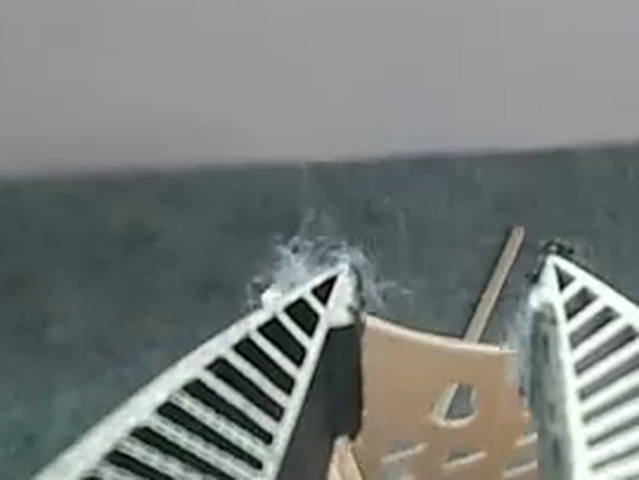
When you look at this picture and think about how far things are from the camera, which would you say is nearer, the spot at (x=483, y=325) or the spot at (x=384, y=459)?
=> spot at (x=384, y=459)
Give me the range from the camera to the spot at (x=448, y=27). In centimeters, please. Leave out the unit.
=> 46.5
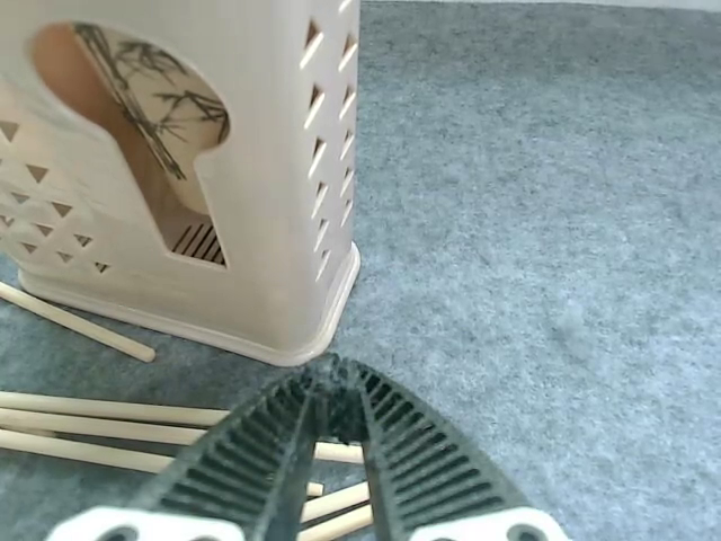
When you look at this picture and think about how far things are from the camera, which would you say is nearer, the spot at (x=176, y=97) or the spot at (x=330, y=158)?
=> spot at (x=176, y=97)
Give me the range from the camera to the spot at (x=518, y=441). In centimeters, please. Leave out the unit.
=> 18.7
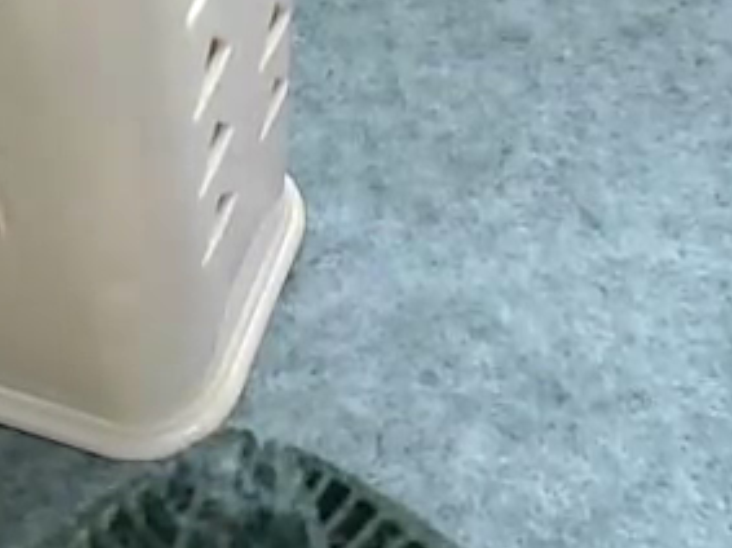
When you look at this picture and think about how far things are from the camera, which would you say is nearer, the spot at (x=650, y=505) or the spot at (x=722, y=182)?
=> spot at (x=650, y=505)
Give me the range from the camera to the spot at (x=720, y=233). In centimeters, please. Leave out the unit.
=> 24.1
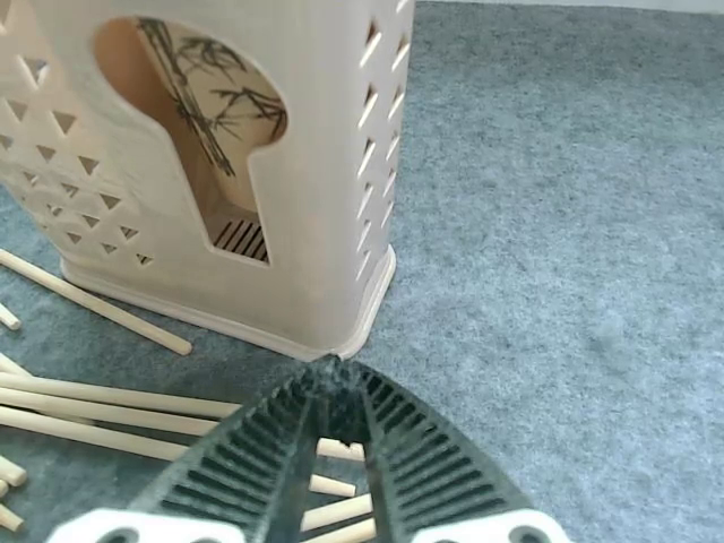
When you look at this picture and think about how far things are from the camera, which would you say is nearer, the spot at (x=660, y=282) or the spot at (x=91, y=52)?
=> spot at (x=91, y=52)
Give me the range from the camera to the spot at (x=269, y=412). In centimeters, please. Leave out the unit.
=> 10.6
